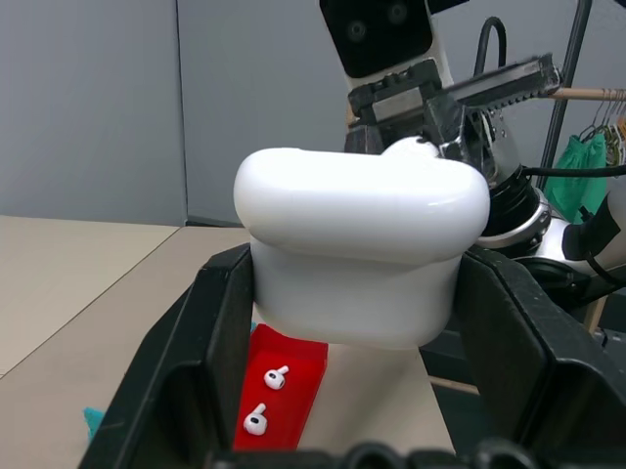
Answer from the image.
<question>farther from camera: the red tray at (294,375) than the open white case at (362,258)?</question>
<answer>yes</answer>
<question>Any idea how far the open white case at (362,258) is from the red tray at (294,375)? (Unit: inches) Answer in a sentence.</question>
<answer>The open white case at (362,258) and the red tray at (294,375) sit about 10.9 inches from each other.</answer>
<question>Does point (42,349) appear deeper in the image than point (364,228)?</question>
<answer>yes</answer>
<question>I want to know how far point (283,357) is from the camera. (Unit: inches) Answer in a sentence.</question>
<answer>The photo places point (283,357) at a depth of 13.9 inches.</answer>
